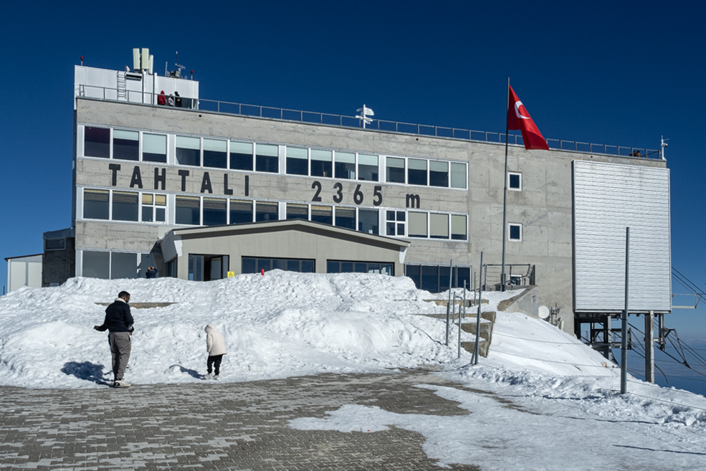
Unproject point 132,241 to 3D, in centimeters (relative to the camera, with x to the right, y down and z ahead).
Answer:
(-1126, 33, 3281)

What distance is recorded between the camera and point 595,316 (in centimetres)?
4444

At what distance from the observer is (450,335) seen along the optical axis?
19.6 m

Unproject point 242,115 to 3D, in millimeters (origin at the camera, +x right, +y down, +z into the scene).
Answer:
(-6129, -6646, 35594)

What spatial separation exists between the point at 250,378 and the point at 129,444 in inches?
246

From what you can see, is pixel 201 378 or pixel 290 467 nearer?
pixel 290 467

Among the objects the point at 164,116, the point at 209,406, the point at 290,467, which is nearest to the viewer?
the point at 290,467

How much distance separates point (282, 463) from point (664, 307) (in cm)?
4319

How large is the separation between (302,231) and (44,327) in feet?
54.3

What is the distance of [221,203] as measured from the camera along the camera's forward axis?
34.7 m

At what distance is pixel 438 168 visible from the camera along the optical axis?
39469 millimetres

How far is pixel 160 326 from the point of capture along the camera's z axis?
1641cm

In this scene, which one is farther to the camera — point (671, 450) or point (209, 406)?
point (209, 406)

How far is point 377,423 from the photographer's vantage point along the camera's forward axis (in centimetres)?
943

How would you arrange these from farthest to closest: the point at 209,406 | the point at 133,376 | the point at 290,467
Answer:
the point at 133,376 → the point at 209,406 → the point at 290,467

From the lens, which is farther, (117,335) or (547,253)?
(547,253)

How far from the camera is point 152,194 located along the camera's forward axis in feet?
110

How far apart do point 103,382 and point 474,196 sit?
3016cm

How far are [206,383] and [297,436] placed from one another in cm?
527

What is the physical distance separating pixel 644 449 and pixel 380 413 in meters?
3.87

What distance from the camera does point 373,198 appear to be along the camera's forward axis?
37812 millimetres

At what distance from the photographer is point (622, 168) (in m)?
43.6

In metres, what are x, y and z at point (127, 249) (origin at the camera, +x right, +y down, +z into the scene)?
(-11.47, 0.69, 32.66)
